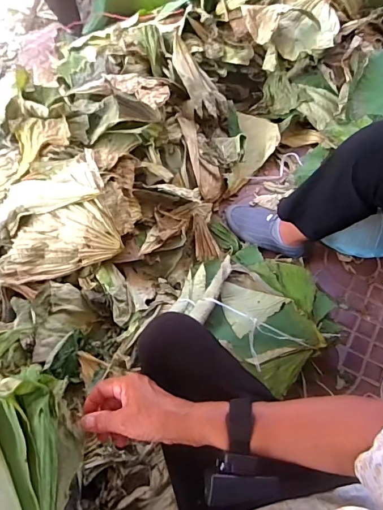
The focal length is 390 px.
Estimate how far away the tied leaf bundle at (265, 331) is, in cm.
96.6
